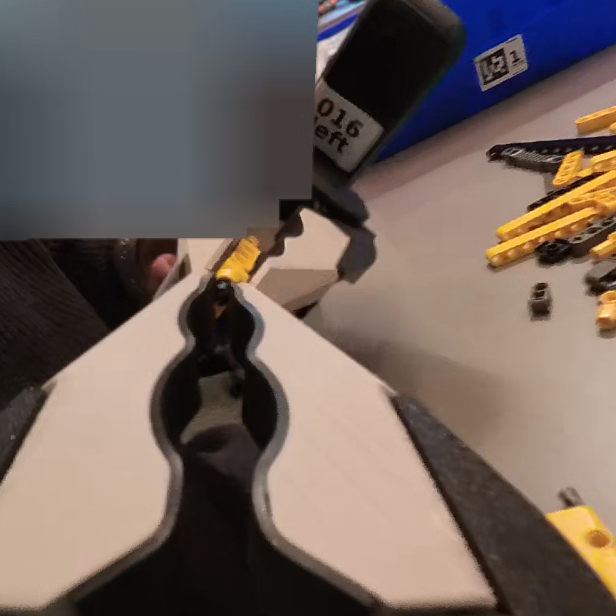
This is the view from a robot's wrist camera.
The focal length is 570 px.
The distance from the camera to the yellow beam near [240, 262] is 6.8 in.
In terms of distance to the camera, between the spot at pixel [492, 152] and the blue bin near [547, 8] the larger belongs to the blue bin near [547, 8].
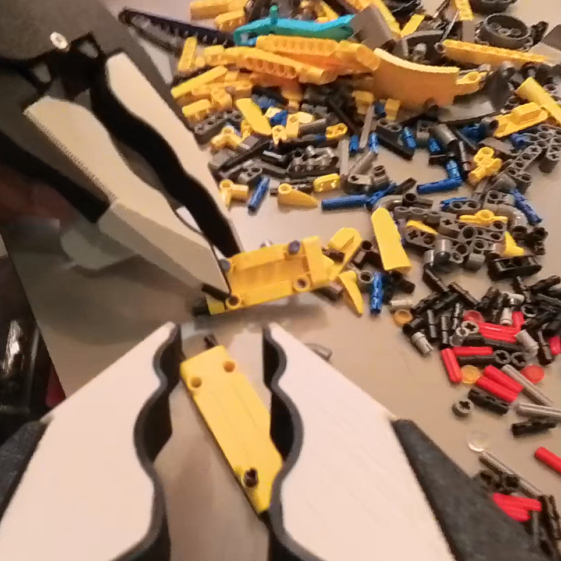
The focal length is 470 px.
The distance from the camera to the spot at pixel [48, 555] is 2.3 in.
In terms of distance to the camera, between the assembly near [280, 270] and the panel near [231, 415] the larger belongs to the assembly.
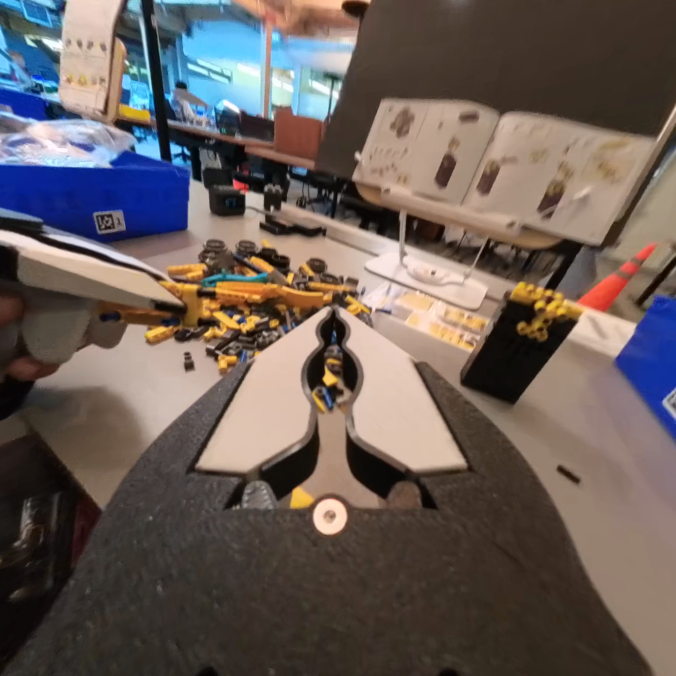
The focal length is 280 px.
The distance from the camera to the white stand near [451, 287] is 21.5 in.
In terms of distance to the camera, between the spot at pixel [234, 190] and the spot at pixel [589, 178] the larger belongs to the spot at pixel [234, 190].
